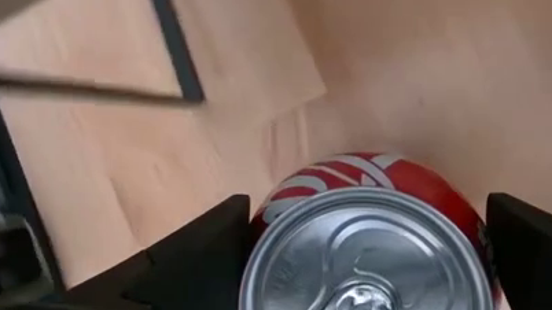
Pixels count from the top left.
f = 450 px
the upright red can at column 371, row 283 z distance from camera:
99 millimetres
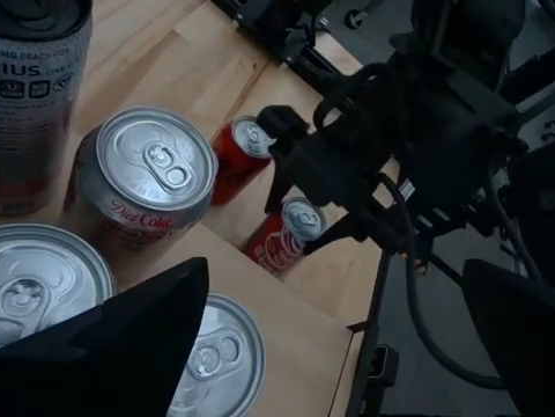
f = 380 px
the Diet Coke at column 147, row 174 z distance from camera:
170 millimetres
